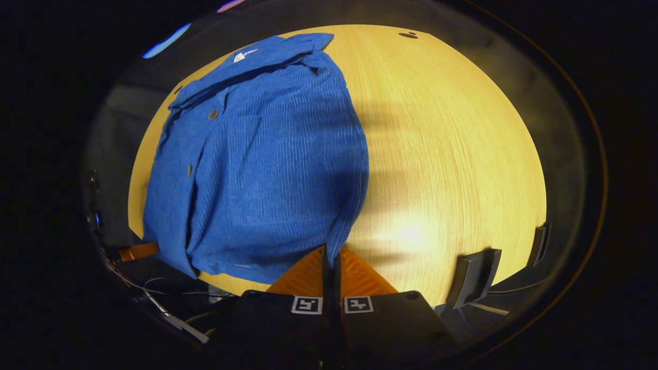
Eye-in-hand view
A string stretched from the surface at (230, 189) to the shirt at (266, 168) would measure 5 cm.
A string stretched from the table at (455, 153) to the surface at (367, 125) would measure 10 cm.
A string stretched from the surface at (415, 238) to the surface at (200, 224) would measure 23 cm.
